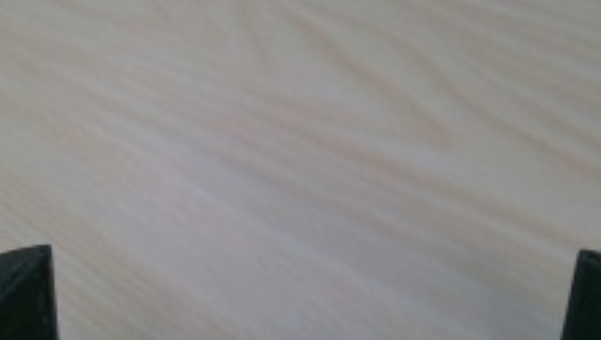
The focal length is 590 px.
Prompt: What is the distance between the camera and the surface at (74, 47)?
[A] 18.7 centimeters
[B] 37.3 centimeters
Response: [A]

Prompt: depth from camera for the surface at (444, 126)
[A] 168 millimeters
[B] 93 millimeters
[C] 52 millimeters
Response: [A]

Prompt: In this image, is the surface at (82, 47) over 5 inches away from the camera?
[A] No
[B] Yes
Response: [B]

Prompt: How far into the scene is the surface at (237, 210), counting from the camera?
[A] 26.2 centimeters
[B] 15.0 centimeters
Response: [B]

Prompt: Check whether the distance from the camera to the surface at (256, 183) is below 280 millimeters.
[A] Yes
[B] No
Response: [A]

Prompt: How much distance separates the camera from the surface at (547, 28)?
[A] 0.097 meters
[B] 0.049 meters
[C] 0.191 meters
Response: [C]

